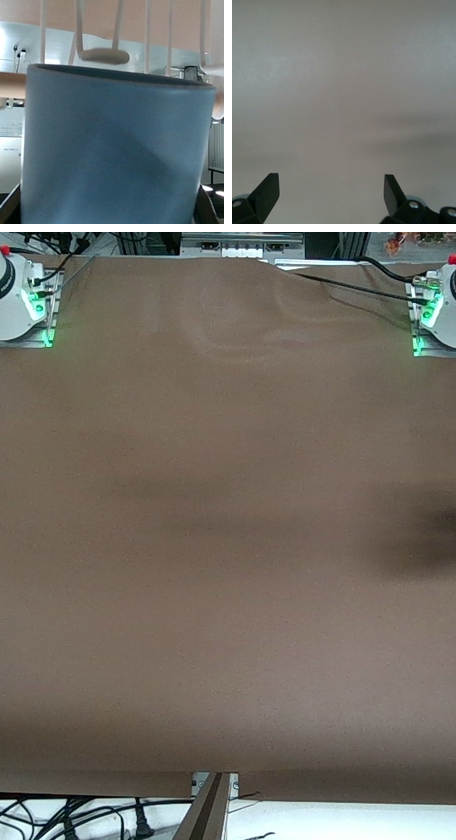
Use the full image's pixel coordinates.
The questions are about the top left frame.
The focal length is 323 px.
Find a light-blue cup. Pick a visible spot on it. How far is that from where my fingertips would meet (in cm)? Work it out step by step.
Where the fingertips would meet: pixel (111, 194), depth: about 16.4 cm
Light-blue cup: pixel (113, 168), depth: about 9.7 cm
Forward = object depth - fingertip depth = 9.7 - 16.4 = -6.7 cm
Right of the fingertips: about 0.5 cm
Down from the fingertips: about -3.3 cm
Straight-line distance = sqrt(forward^2 + right^2 + down^2) = sqrt((-6.7)^2 + 0.5^2 + (-3.3)^2) = 7.5 cm
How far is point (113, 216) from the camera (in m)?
0.100
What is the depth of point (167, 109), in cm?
9.7
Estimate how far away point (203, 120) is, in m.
0.108
